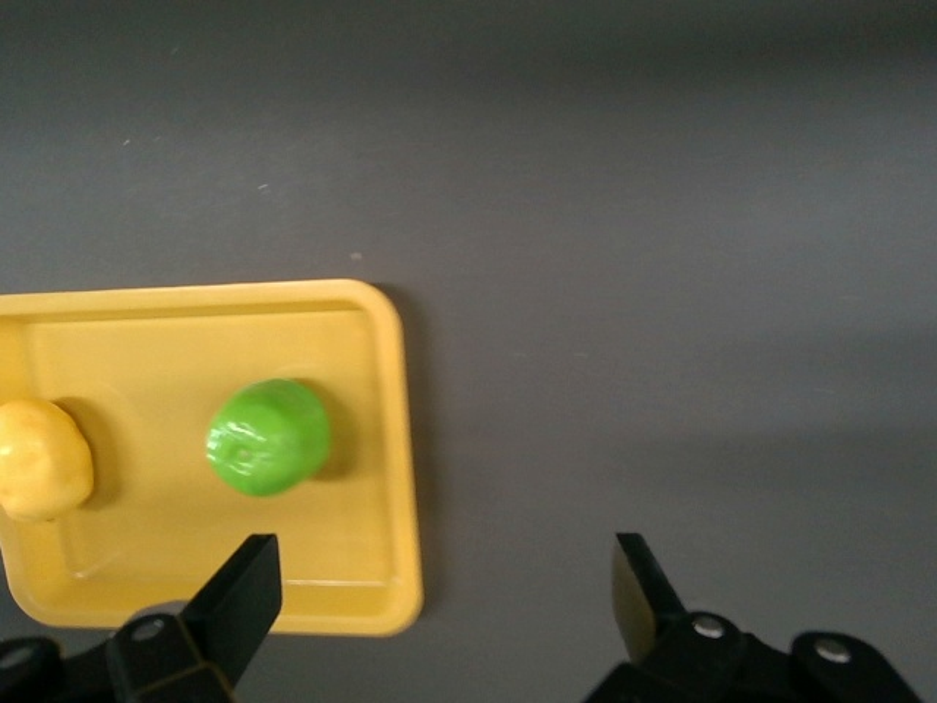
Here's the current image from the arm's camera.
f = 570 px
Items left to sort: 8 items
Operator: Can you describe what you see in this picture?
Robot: A rounded green object and a rounded yellow one sit in a yellow tray on a dark grey surface, with black gripper fingers at the bottom edge.
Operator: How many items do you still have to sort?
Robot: I have 8 items left to sort.
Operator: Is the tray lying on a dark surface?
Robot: Yes, it is.
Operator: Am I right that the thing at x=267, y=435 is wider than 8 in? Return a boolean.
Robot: false
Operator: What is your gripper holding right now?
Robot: Nothing, it's empty.
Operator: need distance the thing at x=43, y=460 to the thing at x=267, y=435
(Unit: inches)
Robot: 6.9
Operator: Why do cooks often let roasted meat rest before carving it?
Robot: Resting helps the meat keep more of its juices when it's cut.
